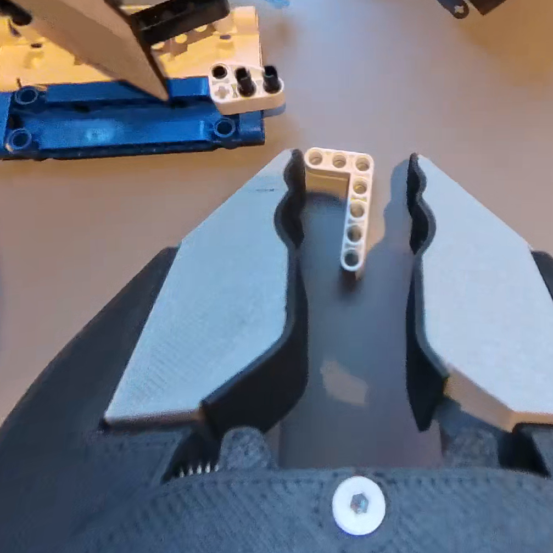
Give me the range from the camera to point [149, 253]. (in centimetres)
approx. 15.8 centimetres

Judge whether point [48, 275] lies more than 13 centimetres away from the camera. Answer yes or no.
yes

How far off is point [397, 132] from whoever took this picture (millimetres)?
approx. 147 millimetres

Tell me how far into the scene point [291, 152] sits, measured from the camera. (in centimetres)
approx. 13.0 centimetres

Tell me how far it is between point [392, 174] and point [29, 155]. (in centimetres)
approx. 12.2 centimetres

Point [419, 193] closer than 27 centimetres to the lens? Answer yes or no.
yes

